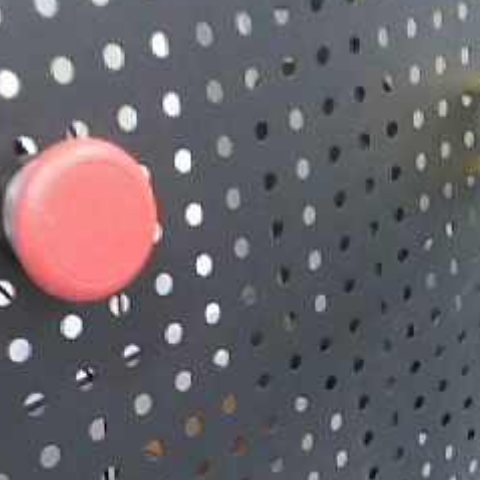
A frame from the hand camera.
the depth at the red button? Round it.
approximately 0.23 meters
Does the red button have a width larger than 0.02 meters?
yes
